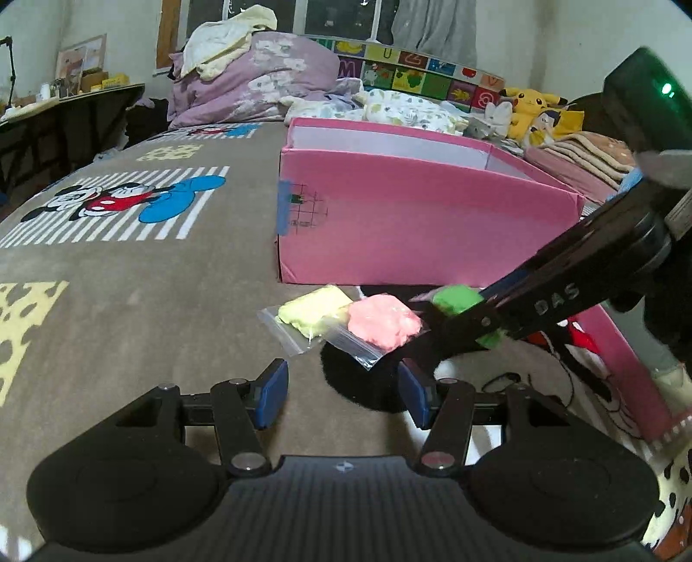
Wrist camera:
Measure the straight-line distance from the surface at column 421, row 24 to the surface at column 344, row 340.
185.1 centimeters
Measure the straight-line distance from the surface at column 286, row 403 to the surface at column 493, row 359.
14.6 centimeters
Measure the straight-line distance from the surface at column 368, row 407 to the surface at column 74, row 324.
22.3 centimeters
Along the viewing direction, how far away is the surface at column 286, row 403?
16.8 centimeters
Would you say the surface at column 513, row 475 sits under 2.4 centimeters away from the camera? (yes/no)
no
